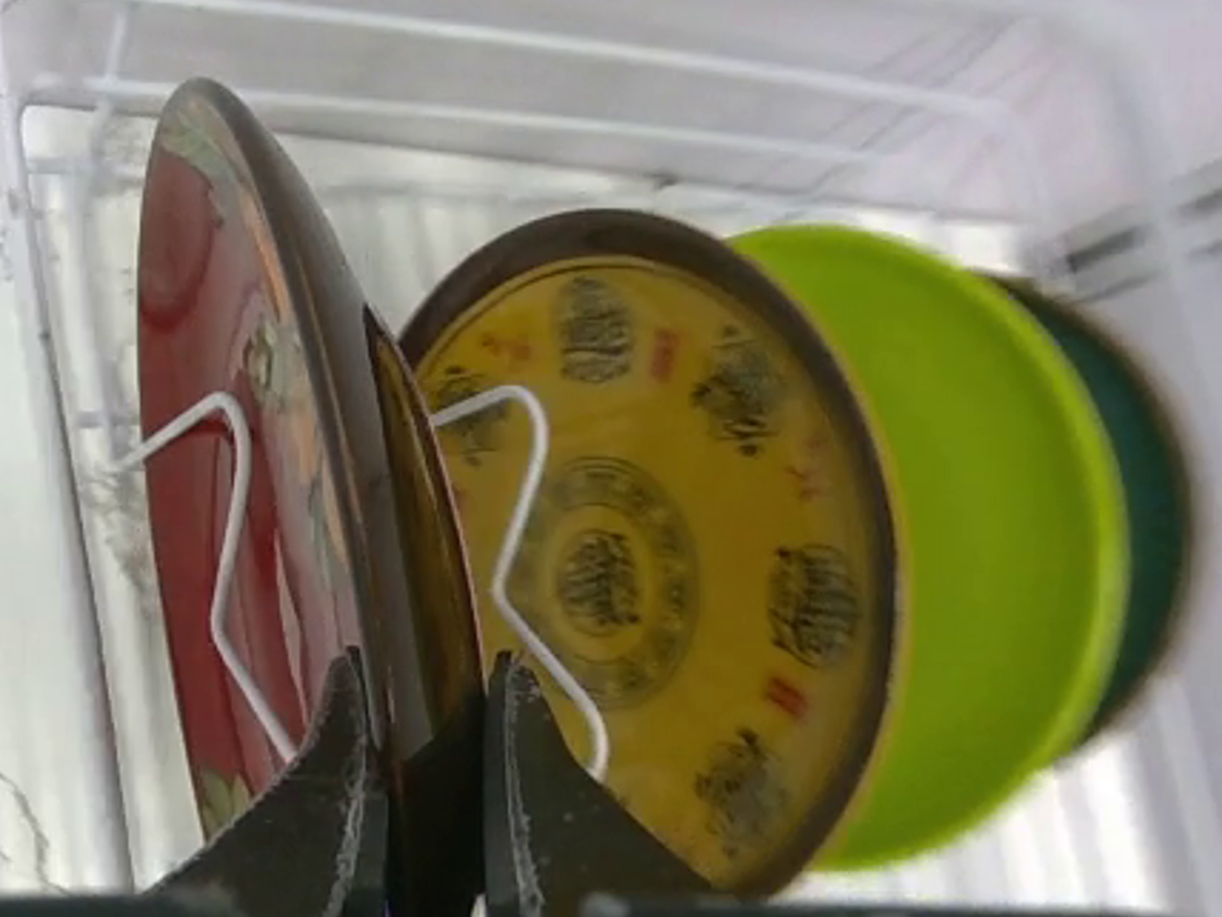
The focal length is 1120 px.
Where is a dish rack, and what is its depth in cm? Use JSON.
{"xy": [538, 49], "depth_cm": 28.4}
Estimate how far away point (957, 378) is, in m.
0.225
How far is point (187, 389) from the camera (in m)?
0.206
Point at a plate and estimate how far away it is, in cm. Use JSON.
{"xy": [703, 572], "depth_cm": 22.1}
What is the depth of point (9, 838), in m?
0.247
